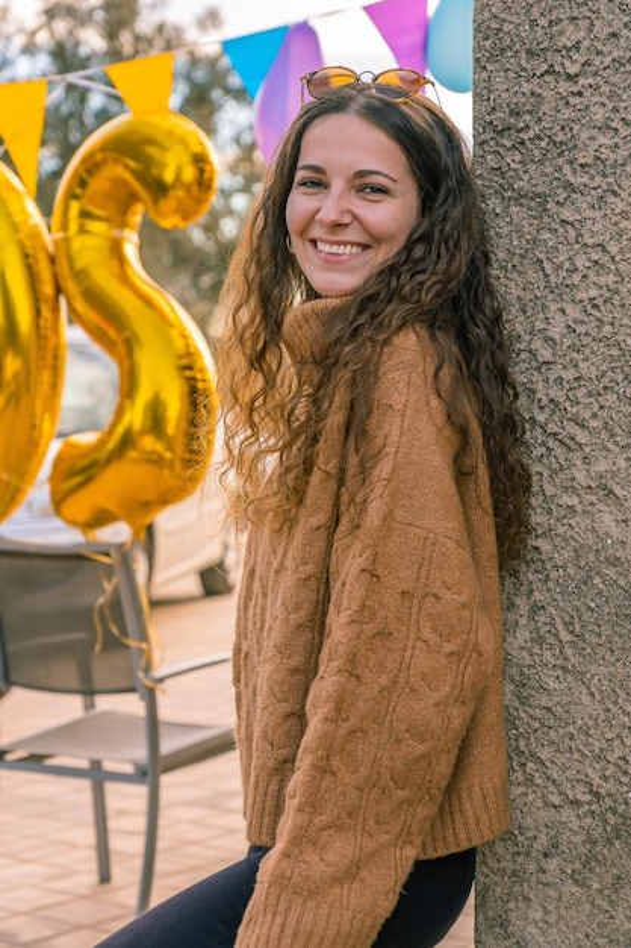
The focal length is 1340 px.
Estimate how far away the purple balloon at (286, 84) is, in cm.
377.7
